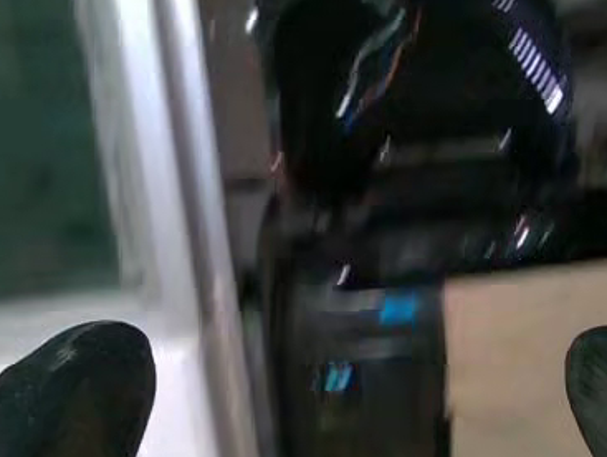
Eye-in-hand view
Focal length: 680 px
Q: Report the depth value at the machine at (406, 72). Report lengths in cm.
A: 97.4
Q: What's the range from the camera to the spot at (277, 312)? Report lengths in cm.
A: 63.5
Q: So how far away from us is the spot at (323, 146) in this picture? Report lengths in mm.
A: 980
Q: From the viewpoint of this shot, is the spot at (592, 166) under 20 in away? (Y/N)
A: N
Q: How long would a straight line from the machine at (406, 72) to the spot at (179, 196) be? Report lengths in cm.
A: 58.8
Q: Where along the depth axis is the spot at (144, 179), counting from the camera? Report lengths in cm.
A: 46.1
